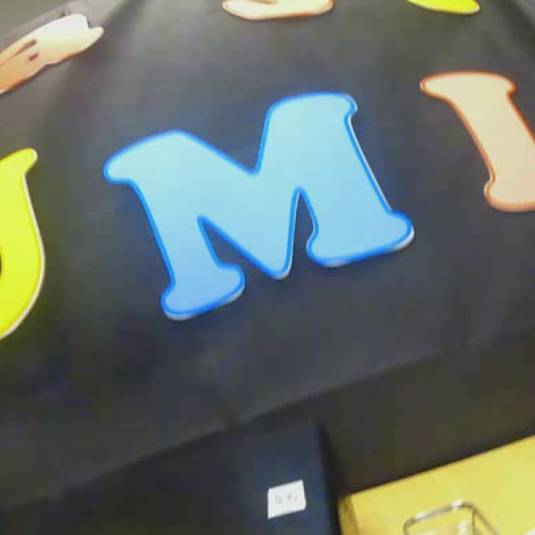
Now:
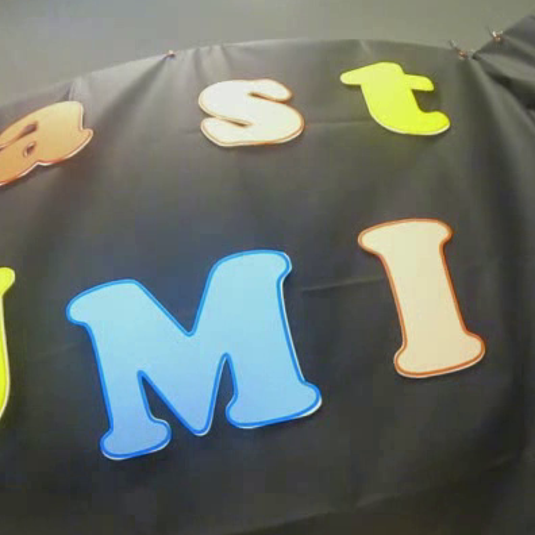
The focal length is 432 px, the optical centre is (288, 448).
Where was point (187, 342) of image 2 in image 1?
[251, 181]
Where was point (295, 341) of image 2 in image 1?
[374, 171]
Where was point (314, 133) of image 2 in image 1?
[345, 7]
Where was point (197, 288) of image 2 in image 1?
[255, 130]
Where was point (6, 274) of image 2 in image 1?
[26, 155]
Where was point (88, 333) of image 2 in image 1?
[133, 188]
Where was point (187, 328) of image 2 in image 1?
[249, 168]
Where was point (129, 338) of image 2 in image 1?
[182, 185]
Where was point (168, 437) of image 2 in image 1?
[241, 282]
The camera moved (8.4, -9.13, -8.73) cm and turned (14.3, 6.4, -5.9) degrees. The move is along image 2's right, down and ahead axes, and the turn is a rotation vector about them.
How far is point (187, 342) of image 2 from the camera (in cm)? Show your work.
Match in image 1: (251, 181)
Lens distortion: too large to triangulate
Depth by eye ≈ 62.9 cm
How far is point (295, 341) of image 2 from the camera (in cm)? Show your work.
Match in image 1: (374, 171)
Lens distortion: too large to triangulate
Depth by eye ≈ 64.4 cm
